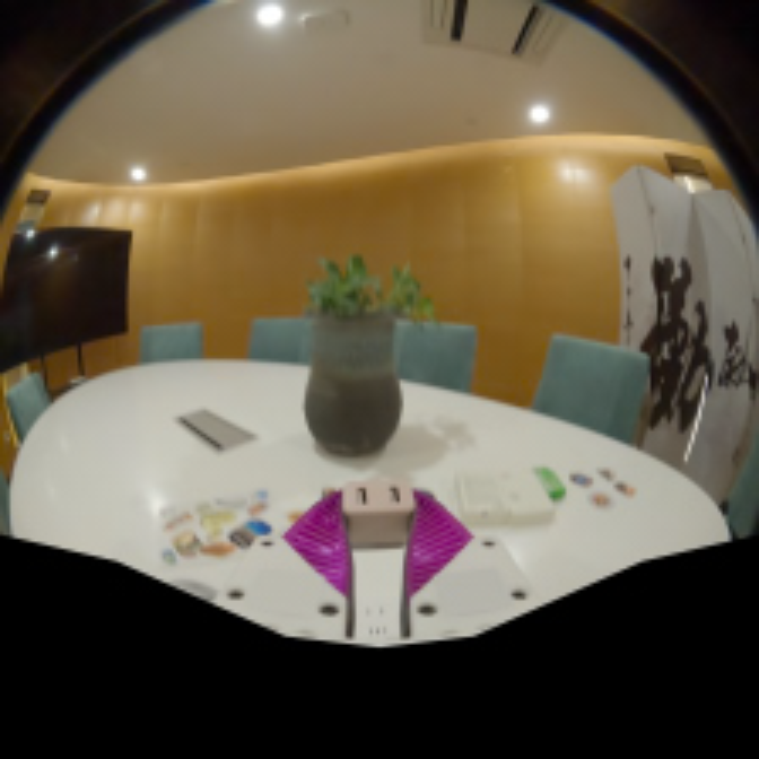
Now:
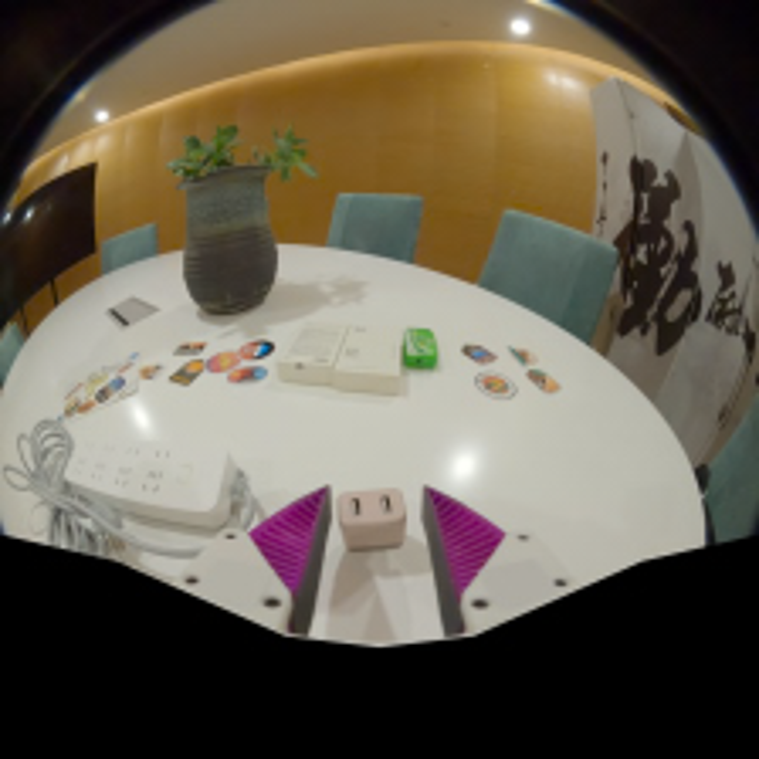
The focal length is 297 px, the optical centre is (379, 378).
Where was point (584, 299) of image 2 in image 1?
[625, 408]
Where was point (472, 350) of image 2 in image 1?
[576, 477]
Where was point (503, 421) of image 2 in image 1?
[614, 524]
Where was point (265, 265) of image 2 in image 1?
[398, 413]
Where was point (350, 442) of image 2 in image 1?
[540, 561]
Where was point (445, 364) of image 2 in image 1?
[566, 493]
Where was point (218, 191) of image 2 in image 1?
[363, 334]
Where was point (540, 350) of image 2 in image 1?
[615, 466]
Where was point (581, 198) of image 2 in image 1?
[601, 300]
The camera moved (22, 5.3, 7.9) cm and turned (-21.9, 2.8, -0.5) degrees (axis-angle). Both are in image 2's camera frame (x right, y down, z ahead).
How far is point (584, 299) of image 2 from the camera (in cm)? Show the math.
In image 1: (625, 408)
Lens distortion: too large to triangulate
Depth by eye ~ 75.1 cm
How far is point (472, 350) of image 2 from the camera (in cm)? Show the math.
In image 1: (576, 477)
Lens distortion: too large to triangulate
Depth by eye ~ 44.2 cm
